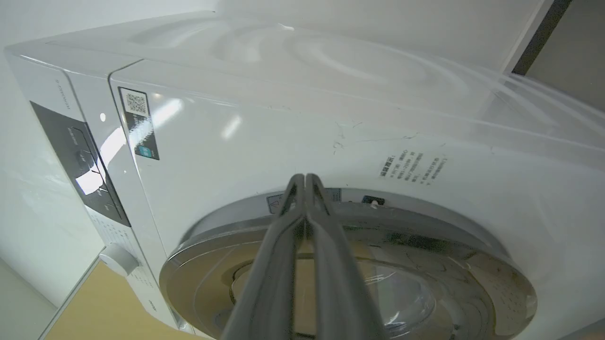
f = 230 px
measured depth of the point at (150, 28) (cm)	31.2
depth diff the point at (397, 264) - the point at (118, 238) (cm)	-12.8
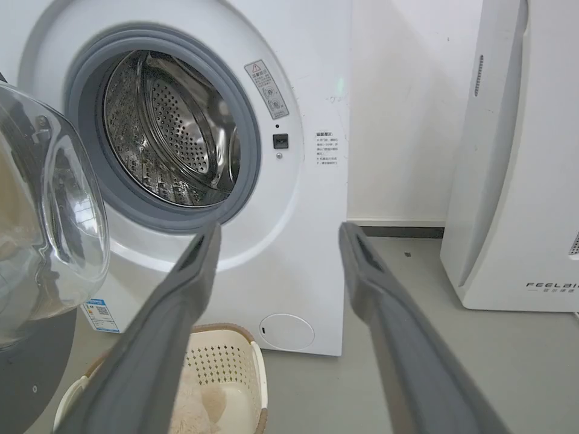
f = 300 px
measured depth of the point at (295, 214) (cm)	47.5
